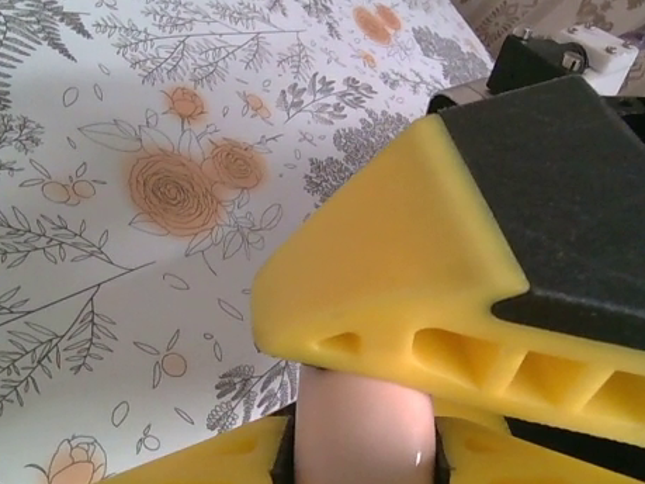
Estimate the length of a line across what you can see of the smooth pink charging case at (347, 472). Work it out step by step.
Real size: about 1.8 cm
Edges: (295, 472), (433, 472)
Size in the image = 433 - 295 = 138 px
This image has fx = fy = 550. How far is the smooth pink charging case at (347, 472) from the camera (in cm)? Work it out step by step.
Distance from the camera = focal length * real size / size in the image = 550 * 1.8 / 138 = 7.2 cm
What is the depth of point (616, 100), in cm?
10.1
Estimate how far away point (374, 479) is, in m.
0.069
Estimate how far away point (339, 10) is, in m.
0.430
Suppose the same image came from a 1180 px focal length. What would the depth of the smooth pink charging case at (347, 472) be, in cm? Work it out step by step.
Distance from the camera = focal length * real size / size in the image = 1180 * 1.8 / 138 = 15.4 cm
